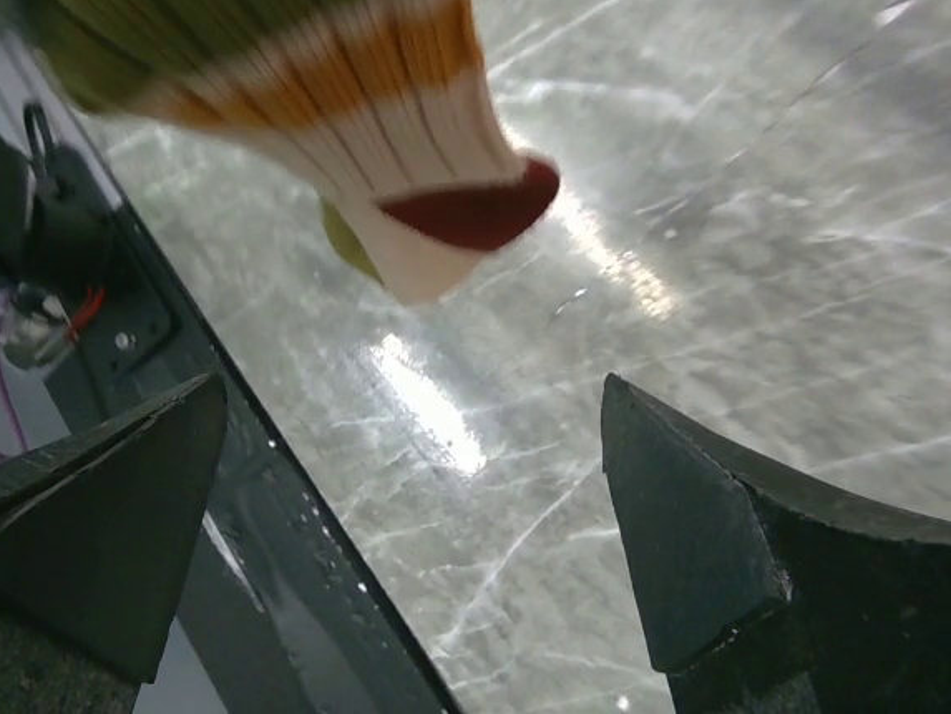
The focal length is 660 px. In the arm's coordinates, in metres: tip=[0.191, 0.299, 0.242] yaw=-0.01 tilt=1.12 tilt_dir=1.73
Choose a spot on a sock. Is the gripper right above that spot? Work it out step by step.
Sock: at (337, 0)
Where the gripper would land: (564, 430)
Error right in the image ≈ 0.015 m (as if seen from straight overhead; perspective puts the point's pixel left of the landing spot)
Error up in the image ≈ 0.050 m
Image right, in the arm's axes = (cos(yaw), sin(yaw)) = (cos(-0.01), sin(-0.01)) = (1.000, -0.010)
Image up, in the arm's axes = (-sin(yaw), cos(yaw)) = (0.010, 1.000)
Move = error right × image right + error up × image up = 0.015 × (1.000, -0.010) + 0.050 × (0.010, 1.000) = (0.015, 0.050) m
Target = tip + move = (0.191, 0.299) + (0.015, 0.050) = (0.206, 0.349) m
Distance to move = √(0.015² + 0.050²) = 0.052 m
Lined up (within 0.02 m)? 0.052 ≥ 0.02, so no
